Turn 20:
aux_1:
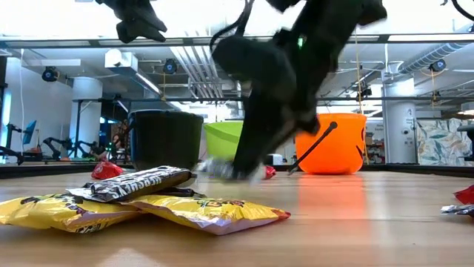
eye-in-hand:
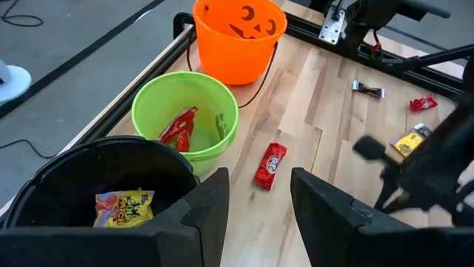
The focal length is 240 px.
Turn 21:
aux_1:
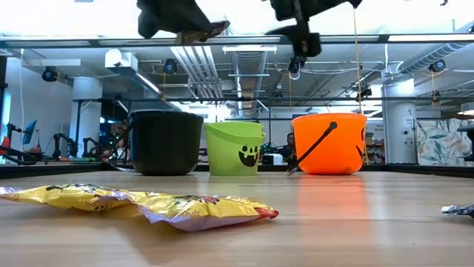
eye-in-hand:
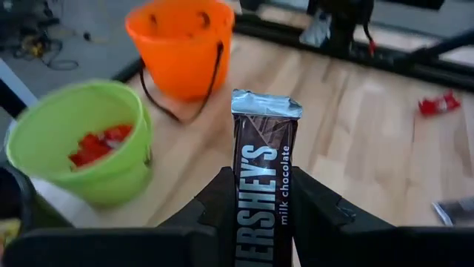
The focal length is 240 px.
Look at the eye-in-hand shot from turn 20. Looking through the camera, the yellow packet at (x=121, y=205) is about 325 mm away.
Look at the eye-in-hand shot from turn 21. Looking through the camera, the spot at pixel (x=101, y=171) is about 245 mm away.
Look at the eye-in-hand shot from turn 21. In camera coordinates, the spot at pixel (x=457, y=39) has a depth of 438 mm.
